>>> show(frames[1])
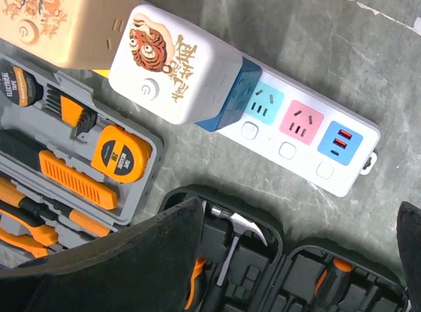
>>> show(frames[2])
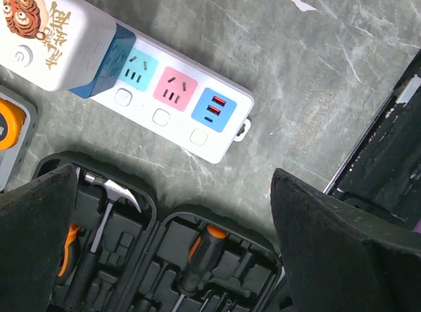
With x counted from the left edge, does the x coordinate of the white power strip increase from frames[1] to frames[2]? No.
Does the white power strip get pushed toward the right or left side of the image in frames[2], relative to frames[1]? Left.
